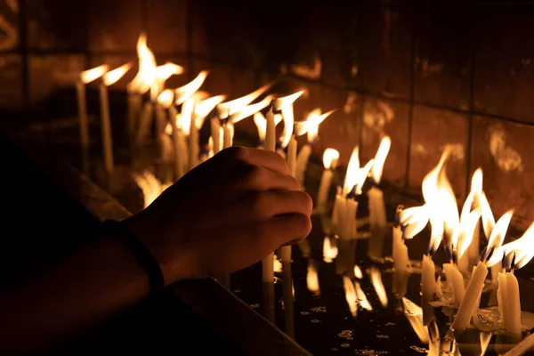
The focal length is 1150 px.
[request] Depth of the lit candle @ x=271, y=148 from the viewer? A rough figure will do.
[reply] 1.07 m
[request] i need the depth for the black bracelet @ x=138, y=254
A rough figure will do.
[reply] 0.88 m
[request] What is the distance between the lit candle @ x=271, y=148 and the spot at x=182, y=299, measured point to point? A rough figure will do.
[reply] 0.18 m
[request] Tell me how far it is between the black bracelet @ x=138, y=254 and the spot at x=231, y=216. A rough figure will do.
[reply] 0.08 m
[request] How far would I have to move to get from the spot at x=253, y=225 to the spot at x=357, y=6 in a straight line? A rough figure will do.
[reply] 0.71 m
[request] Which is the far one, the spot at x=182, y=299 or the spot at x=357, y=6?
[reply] the spot at x=357, y=6
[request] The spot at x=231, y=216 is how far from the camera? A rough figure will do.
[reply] 0.89 m
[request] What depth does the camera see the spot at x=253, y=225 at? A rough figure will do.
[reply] 0.89 m
